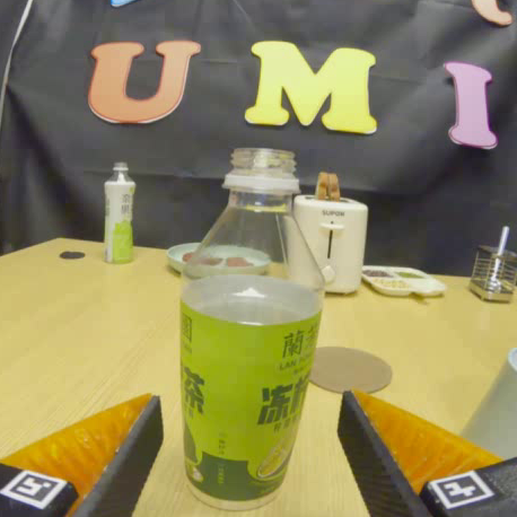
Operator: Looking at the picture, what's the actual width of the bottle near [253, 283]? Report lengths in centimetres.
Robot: 5.5 centimetres
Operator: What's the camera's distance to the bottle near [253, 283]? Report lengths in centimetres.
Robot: 13.9 centimetres
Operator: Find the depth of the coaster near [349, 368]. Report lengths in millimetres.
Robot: 347 millimetres
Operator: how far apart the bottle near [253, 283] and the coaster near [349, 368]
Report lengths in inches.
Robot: 10.2 inches
